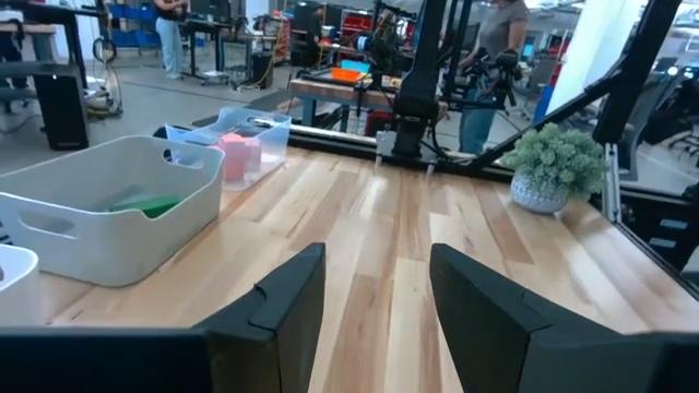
[request] If you measured straight from point (138, 115) to point (145, 70) with a ruler, what would you get? No need to be exact. Use a full sentence.
[reply] The 3D distance between point (138, 115) and point (145, 70) comes to 2.0 metres.
[request] Identify the one closer to the camera: point (445, 348) or point (524, 275). Use a full sentence.
[reply] Between point (524, 275) and point (445, 348), the nearer to the camera turns out to be point (445, 348).
[request] From where the camera sits, does point (135, 96) lie nearer than point (296, 264)? Return a boolean.
[reply] False
[request] Guess how far point (567, 34) is from the lens. No need to be exact. Use a full sentence.
[reply] Seen from the camera, point (567, 34) lies at a depth of 3.8 metres.
[request] Which object has the greater depth, point (138, 115) or point (145, 70)? Use a full sentence.
[reply] Depth comparison of point (138, 115) and point (145, 70): the farther is point (145, 70).
[request] dist point (445, 348) to point (296, 264)? No need to be exact. Use a full sentence.
[reply] Measured point to point, point (445, 348) and point (296, 264) are 0.3 metres apart.
